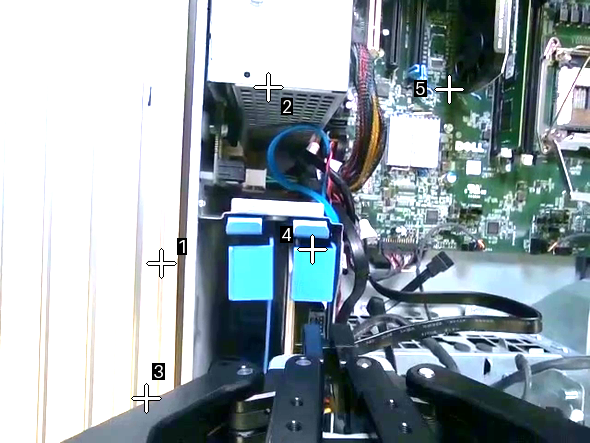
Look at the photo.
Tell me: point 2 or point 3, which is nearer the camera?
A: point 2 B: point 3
A
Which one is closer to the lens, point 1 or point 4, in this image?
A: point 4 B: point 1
A
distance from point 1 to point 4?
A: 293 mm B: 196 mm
B
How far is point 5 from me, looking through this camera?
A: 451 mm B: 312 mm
B
